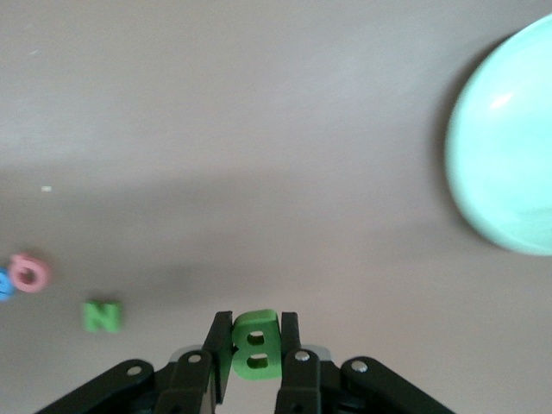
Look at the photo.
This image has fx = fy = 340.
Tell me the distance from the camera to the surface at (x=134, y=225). About 31.0 cm
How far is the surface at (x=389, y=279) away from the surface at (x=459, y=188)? About 10.4 cm
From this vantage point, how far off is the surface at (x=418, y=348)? About 33.5 cm
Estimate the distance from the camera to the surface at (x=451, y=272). About 31.8 cm
